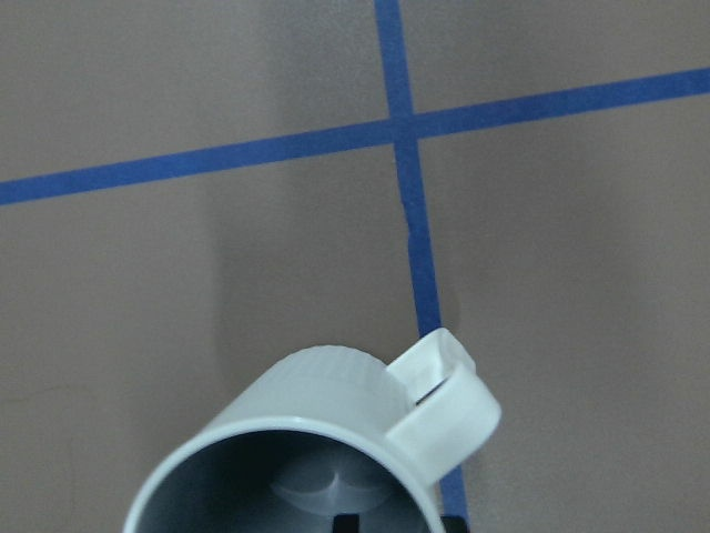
From where this photo was taken, how far away is point (54, 88)?
[a] 10.8 cm
[b] 15.5 cm
[c] 7.5 cm
[d] 22.2 cm
[d] 22.2 cm

What's the z-distance of point (293, 86) from the camera?
[a] 21.4 cm
[b] 41.3 cm
[a] 21.4 cm

Work out how far point (71, 356) is from the camera's viewpoint.
[a] 35.4 cm
[b] 23.0 cm
[b] 23.0 cm

Would you say point (75, 410) sits under 10 cm away from the camera?
[a] Yes
[b] No
[b] No

Say whether point (171, 451) is located less than 47 cm from the camera that shot this.
[a] Yes
[b] No
[a] Yes

